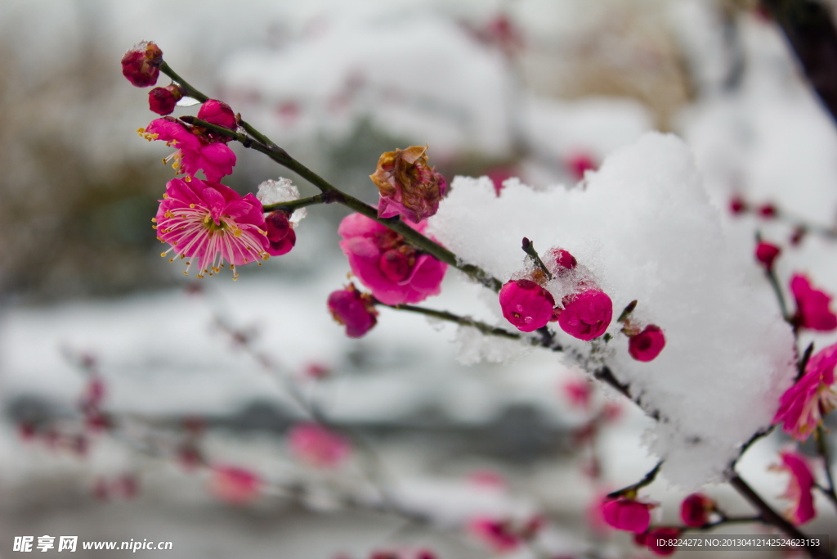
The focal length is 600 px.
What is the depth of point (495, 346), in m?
0.14
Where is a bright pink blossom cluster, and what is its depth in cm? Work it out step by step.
Location: (389, 261)
Edges: (340, 226), (437, 294)
Size in pixels = √((437 - 340)² + (294 - 226)²) = 118 px
Physical size ≈ 2.5 cm
Depth = focal length · physical size / size in pixels = 600 · 2.5 / 118 = 12.7 cm
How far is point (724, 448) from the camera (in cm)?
13.9
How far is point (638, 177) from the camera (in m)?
0.15
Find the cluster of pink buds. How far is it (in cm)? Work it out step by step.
Location: (541, 299)
Edges: (501, 288), (612, 308)
Size in pixels = √((612 - 501)² + (308 - 288)²) = 113 px
Physical size ≈ 2.0 cm
Depth = focal length · physical size / size in pixels = 600 · 2.0 / 113 = 10.6 cm
